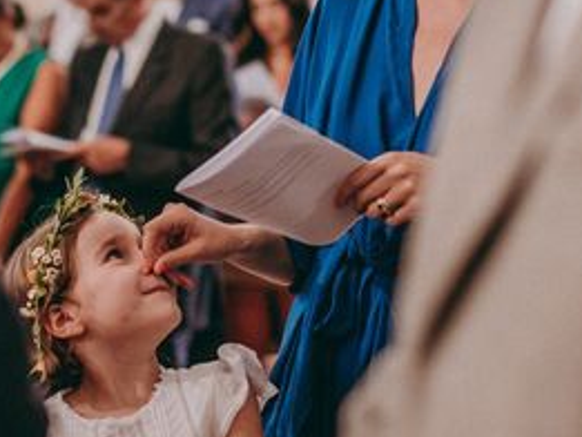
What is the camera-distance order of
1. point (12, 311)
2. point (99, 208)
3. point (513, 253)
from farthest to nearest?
1. point (99, 208)
2. point (12, 311)
3. point (513, 253)

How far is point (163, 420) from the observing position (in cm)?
260

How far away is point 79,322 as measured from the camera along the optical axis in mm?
2603

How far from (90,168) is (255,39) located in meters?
2.02

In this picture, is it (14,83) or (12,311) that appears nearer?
(12,311)

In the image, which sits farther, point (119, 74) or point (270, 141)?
point (119, 74)

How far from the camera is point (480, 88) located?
103 centimetres

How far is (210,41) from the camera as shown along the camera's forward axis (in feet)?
15.8

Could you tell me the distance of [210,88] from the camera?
476 cm

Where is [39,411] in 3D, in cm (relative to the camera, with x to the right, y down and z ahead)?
(-22, 17, 137)

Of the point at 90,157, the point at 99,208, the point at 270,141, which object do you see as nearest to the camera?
the point at 270,141

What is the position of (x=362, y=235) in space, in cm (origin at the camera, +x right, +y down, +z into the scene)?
(10, 2, 235)

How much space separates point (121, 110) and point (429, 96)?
2583mm

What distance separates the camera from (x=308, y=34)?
2549mm

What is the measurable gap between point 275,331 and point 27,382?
4299 millimetres

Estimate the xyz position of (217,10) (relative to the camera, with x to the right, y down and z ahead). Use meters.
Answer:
(-0.35, -1.01, 7.60)

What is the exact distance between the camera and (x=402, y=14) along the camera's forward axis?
7.87 feet

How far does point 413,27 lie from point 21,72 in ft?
10.1

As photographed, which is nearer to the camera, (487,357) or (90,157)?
(487,357)

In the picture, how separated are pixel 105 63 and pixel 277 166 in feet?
9.79

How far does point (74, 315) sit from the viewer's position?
103 inches

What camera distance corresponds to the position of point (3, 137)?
4.89m

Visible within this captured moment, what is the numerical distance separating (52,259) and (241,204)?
563 millimetres
